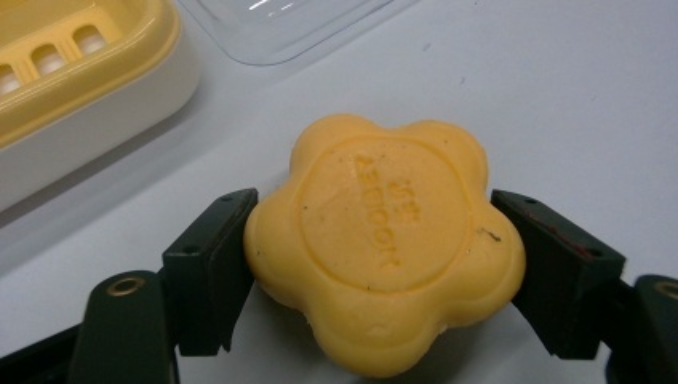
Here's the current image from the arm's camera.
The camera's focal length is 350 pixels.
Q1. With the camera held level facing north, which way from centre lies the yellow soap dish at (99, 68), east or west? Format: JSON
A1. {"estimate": "west"}

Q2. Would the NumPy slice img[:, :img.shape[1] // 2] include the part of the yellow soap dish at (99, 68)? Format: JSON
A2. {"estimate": "yes"}

